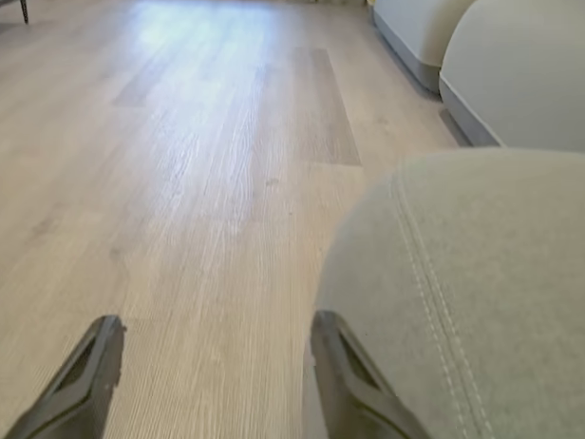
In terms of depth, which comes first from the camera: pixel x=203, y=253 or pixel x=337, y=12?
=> Pixel x=203, y=253
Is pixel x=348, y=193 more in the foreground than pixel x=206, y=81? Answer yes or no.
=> Yes
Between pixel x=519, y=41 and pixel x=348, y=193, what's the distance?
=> 1.5 ft
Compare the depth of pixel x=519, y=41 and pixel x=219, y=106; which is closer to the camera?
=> Pixel x=519, y=41
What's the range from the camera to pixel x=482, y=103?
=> 3.9 ft
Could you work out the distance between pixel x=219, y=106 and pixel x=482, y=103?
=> 2.3 ft
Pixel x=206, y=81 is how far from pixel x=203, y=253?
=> 3.3 ft
